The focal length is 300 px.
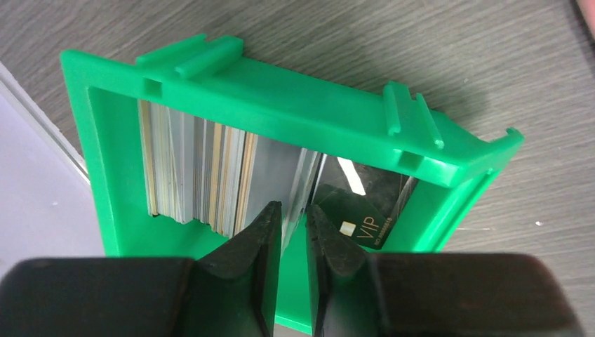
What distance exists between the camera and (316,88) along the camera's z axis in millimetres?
142

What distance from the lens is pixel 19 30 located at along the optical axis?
0.191 m

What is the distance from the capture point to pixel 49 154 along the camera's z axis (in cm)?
27.1

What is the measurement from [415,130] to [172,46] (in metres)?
0.098

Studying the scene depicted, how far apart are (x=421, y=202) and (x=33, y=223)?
334mm

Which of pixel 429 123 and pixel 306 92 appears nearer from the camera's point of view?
pixel 429 123

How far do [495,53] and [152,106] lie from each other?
0.530 feet

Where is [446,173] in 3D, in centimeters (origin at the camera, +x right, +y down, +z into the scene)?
(4.7, 0.1, 9.6)

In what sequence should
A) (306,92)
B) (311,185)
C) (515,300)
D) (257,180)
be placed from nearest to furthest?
(515,300), (306,92), (257,180), (311,185)

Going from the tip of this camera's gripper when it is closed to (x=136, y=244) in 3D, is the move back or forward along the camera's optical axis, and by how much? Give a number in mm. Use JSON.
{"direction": "forward", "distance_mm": 20}

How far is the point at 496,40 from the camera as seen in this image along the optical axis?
0.141m

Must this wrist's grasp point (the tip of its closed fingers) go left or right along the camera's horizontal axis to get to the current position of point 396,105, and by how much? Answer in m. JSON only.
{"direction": "right", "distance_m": 0.041}

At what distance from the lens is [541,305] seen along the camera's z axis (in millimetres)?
31

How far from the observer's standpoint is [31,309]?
0.030 meters

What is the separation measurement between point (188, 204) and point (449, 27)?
0.160 metres

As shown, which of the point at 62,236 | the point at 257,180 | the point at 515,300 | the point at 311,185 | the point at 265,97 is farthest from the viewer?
the point at 62,236

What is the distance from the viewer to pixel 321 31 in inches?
6.09

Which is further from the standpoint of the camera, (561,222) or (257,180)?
(561,222)

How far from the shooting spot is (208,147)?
14.7 cm

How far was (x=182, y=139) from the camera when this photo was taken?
14.5 centimetres

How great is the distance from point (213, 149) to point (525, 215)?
7.46 inches

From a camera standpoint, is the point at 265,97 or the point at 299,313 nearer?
the point at 265,97

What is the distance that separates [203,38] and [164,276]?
0.134 metres

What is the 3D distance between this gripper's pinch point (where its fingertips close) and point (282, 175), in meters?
0.016

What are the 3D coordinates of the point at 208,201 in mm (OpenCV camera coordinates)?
(-49, 17, 168)

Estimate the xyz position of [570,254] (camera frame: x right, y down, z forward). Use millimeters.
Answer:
(176, 54, 193)

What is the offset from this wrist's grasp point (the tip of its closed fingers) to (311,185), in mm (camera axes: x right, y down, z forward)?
(11, -9, 30)
